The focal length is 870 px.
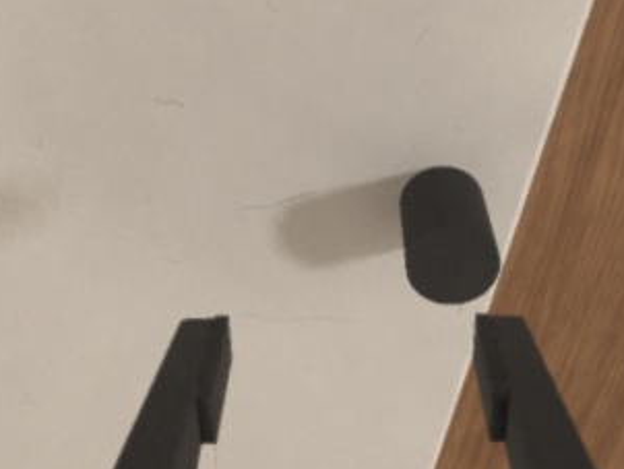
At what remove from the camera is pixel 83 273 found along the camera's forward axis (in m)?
0.22

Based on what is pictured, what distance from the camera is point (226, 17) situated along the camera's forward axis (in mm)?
186

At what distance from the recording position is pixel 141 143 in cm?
20.4

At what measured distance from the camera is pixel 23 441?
0.26 m

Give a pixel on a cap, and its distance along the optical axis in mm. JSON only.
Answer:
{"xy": [447, 236], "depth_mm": 182}

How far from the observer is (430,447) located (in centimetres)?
25.2
